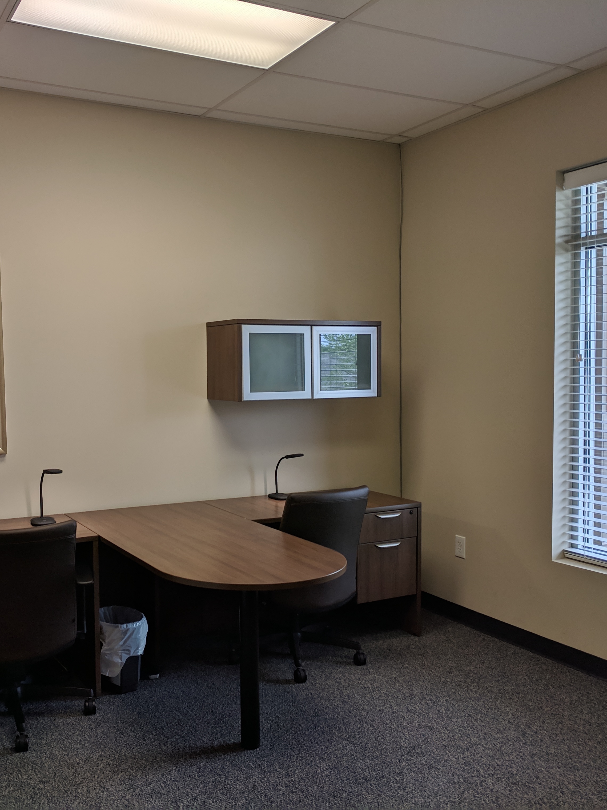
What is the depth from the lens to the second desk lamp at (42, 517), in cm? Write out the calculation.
Edges: (50, 468), (42, 525)
Real size across the view ≈ 27.3 cm
Size in the image = √((50 − 42)² + (525 − 468)²) = 58 px
Focal length ≈ 810 px
Distance = focal length × real size ÷ size in the image = 810 × 27.3 ÷ 58 = 381.3 cm
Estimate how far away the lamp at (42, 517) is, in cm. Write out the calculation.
Edges: (49, 468), (41, 525)
Real size across the view ≈ 27.4 cm
Size in the image = √((49 − 41)² + (525 − 468)²) = 58 px
Distance = focal length × real size ÷ size in the image = 810 × 27.4 ÷ 58 = 382.7 cm
